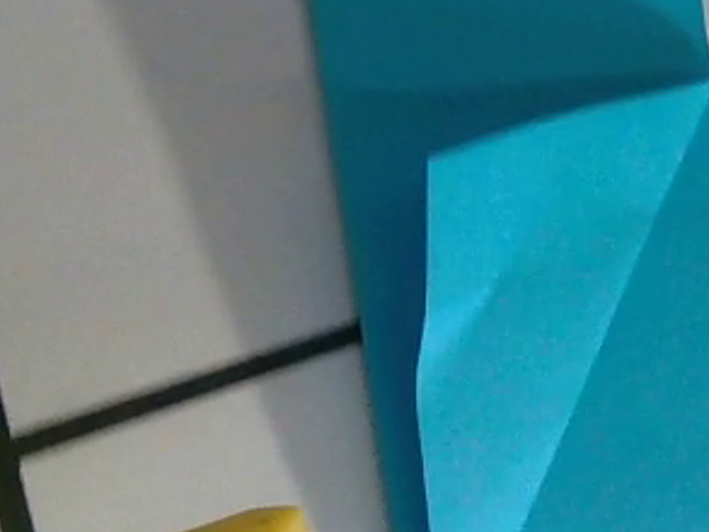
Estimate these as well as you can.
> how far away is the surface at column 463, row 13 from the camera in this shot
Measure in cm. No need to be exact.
Approximately 17 centimeters.
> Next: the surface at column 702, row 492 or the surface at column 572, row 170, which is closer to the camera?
The surface at column 572, row 170.
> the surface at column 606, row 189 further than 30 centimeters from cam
Nope.
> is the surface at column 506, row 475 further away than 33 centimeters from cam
Nope.
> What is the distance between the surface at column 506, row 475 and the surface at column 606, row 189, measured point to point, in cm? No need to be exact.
Approximately 6 centimeters.
